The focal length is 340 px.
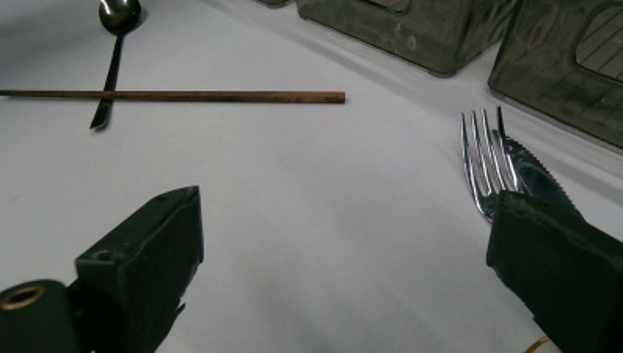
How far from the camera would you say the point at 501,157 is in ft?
0.55

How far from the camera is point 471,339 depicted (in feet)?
0.39

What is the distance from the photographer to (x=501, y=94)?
197 millimetres

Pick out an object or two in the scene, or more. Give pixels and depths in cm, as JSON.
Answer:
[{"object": "fork", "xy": [488, 157], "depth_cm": 16.9}, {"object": "spoon", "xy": [120, 13], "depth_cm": 30.1}]

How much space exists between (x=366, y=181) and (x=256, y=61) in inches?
5.33

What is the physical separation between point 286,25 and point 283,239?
0.20 metres

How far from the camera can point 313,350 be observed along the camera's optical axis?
12.2 cm

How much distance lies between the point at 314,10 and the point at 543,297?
0.828 feet

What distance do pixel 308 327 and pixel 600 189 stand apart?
142mm

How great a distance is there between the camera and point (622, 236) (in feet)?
0.45

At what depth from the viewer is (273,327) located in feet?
0.42

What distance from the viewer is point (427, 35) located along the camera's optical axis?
8.04 inches

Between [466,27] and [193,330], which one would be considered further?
[466,27]

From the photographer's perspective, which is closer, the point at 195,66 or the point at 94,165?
the point at 94,165

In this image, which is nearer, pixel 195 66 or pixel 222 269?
pixel 222 269

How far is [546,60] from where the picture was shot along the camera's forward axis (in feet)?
0.55

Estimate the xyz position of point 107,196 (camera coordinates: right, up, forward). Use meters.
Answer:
(-0.109, -0.011, 0.181)

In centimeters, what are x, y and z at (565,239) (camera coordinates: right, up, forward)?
(5.1, -1.2, 6.8)
